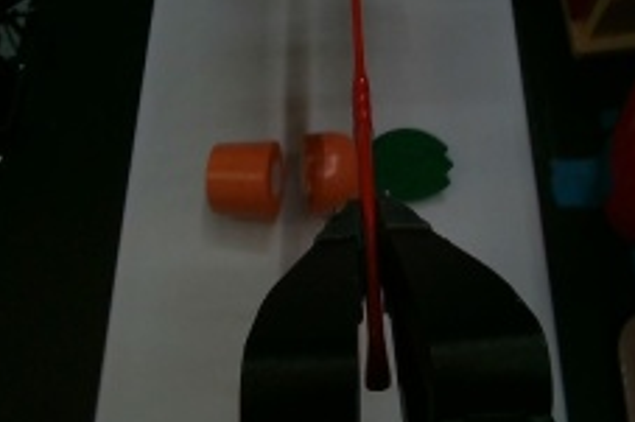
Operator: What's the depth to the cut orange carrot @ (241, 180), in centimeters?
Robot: 24 cm.
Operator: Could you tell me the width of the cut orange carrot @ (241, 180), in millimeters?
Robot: 40 mm.
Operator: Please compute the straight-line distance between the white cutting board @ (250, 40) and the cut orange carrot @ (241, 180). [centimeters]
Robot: 9 cm.
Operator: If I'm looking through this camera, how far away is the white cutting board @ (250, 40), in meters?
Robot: 0.30 m.
